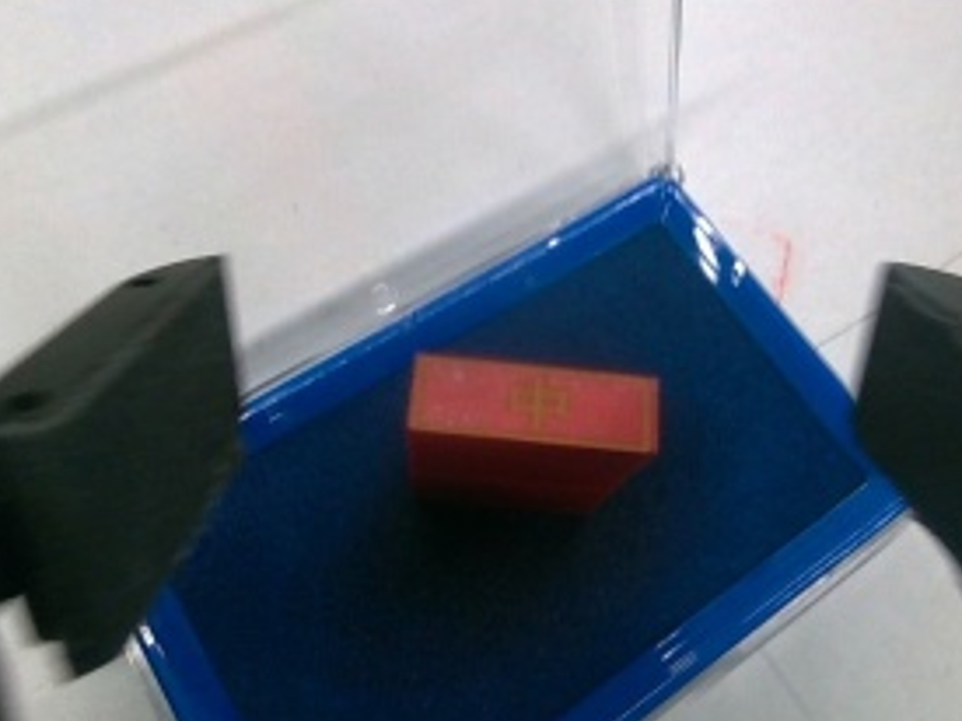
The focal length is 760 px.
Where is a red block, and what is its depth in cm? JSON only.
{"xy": [536, 428], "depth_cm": 10.4}
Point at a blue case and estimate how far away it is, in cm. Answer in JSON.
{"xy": [806, 558], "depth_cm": 13.6}
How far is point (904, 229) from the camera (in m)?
0.183
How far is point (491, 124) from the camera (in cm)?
18.5
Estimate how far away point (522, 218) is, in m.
0.176
